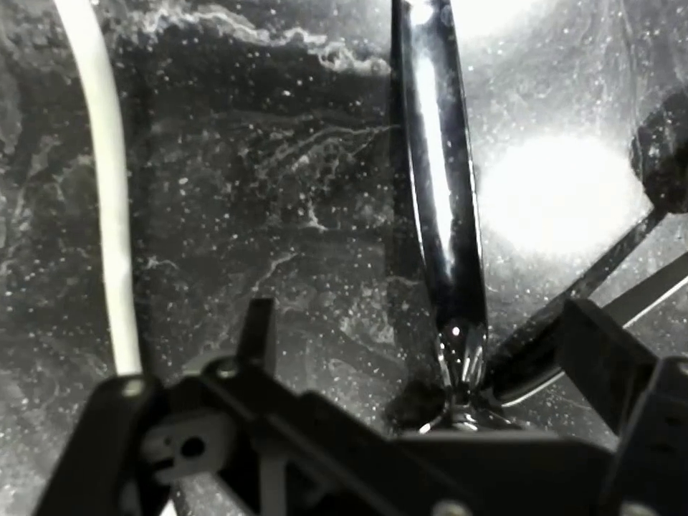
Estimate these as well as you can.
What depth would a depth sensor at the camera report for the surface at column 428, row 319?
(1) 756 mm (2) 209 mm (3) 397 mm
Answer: (2)
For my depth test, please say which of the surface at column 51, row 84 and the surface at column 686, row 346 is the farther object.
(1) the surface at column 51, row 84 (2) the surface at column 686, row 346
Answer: (2)
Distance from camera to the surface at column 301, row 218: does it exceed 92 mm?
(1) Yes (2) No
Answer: (1)
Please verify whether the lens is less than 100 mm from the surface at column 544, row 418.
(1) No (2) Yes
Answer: (1)
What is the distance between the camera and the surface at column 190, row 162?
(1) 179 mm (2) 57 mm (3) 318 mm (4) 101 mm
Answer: (1)
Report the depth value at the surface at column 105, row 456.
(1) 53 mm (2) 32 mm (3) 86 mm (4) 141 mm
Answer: (3)
